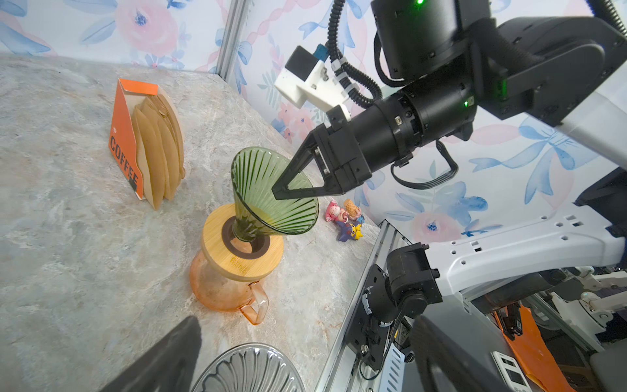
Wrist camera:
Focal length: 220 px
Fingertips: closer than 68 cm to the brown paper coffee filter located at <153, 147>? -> yes
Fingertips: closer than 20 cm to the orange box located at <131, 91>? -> no
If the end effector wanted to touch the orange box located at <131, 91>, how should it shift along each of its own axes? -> 25.0 cm left; 7.8 cm up; 29.0 cm forward
